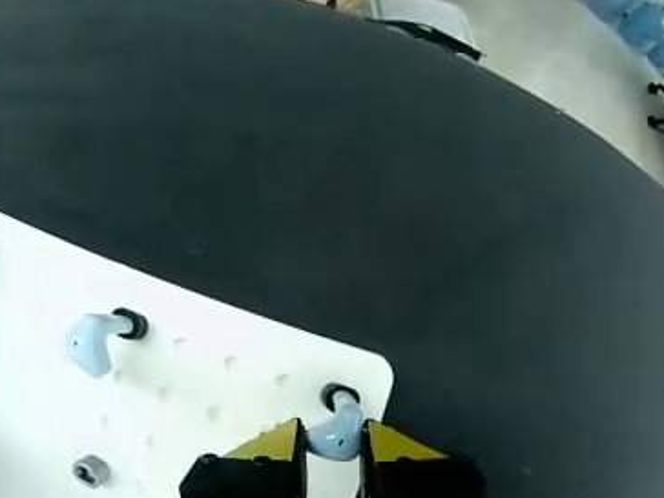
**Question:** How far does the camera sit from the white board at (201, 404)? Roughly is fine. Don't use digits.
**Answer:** One hundred twenty-five millimetres

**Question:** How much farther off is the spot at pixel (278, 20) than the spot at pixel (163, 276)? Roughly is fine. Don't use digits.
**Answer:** Forty-four millimetres

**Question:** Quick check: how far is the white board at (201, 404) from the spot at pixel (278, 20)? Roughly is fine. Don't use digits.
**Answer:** One hundred ninety-four millimetres

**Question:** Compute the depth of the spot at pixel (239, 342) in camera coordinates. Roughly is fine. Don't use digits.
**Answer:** One hundred thirty-four millimetres

